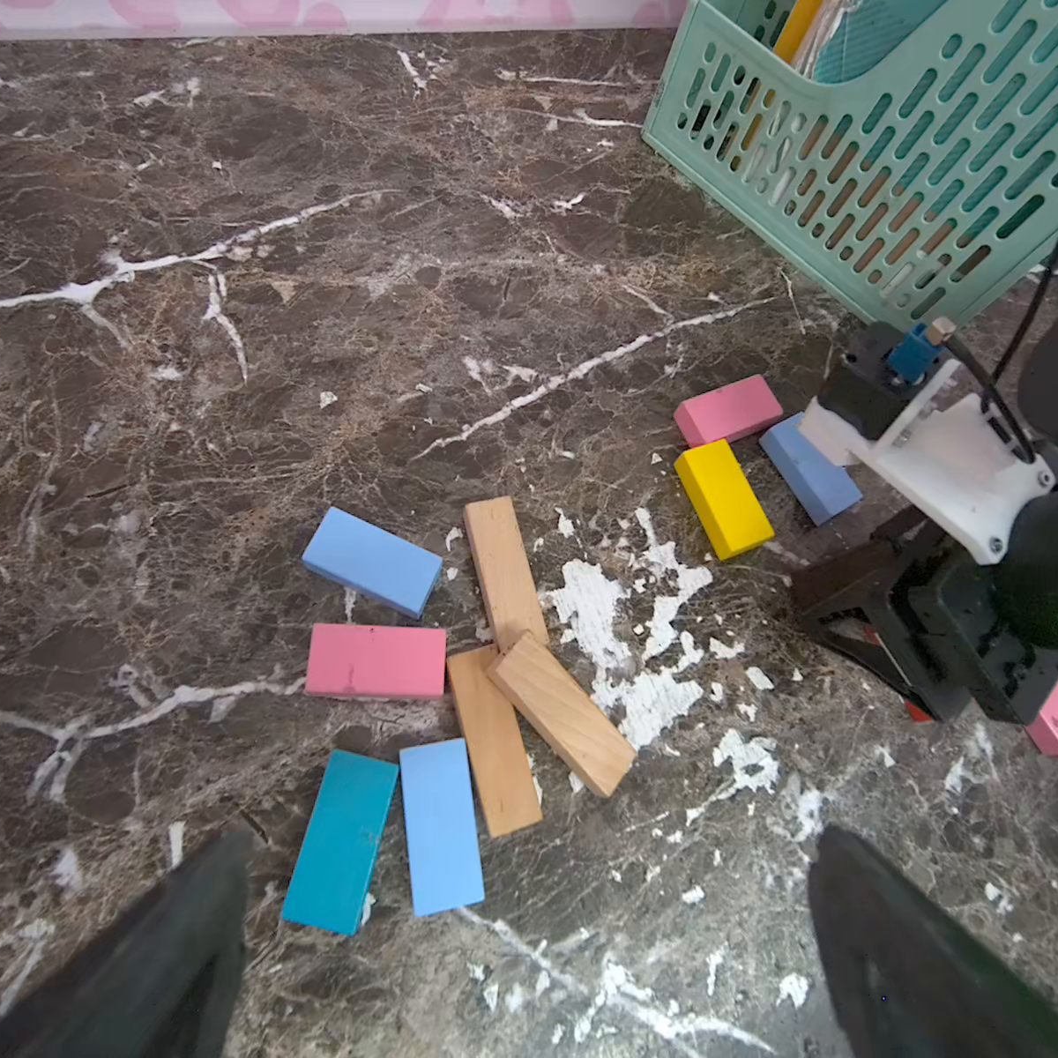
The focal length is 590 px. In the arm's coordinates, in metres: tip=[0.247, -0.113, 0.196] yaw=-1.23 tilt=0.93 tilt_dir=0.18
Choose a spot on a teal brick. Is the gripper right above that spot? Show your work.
Teal brick: pixel (339, 839)
Going straight down, the gripper lands at: (445, 838)
Error right in the image ≈ -0.043 m
Error up in the image ≈ -0.001 m
Image right, in the arm's axes = (cos(yaw), sin(yaw)) = (cos(-1.23), sin(-1.23)) = (0.334, -0.942)
Image up, in the arm's axes = (-sin(yaw), cos(yaw)) = (0.942, 0.334)
Move = error right × image right + error up × image up = -0.043 × (0.334, -0.942) + (-0.001) × (0.942, 0.334) = (-0.015, 0.040) m
Goal = tip + move = (0.247, -0.113) + (-0.015, 0.040) = (0.232, -0.073) m
Length of the move = √((-0.015)² + 0.040²) = 0.043 m
Lined up (within 0.02 m)? 0.043 ≥ 0.02, so no
